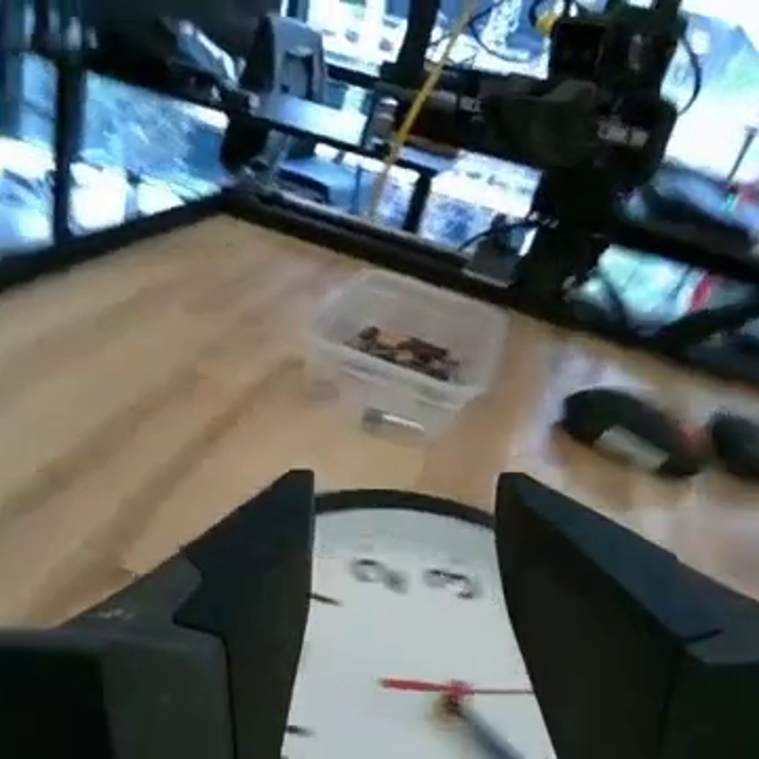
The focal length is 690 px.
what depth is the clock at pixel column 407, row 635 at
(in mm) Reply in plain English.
Relative to the camera, the clock at pixel column 407, row 635 sits at a depth of 282 millimetres.
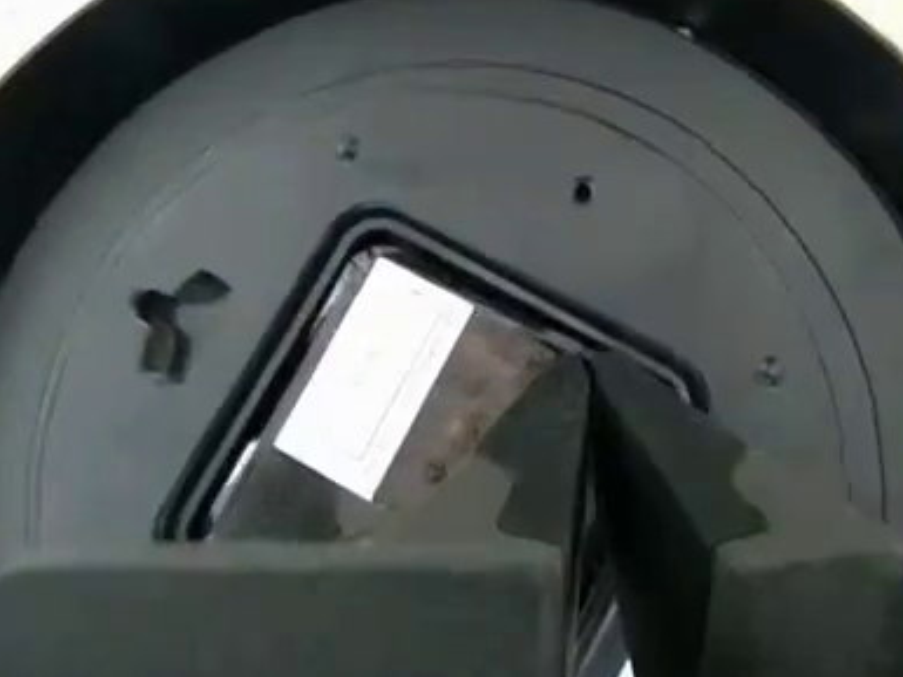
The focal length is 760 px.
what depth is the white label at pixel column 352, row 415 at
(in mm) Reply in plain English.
Relative to the camera, the white label at pixel column 352, row 415 sits at a depth of 127 millimetres.
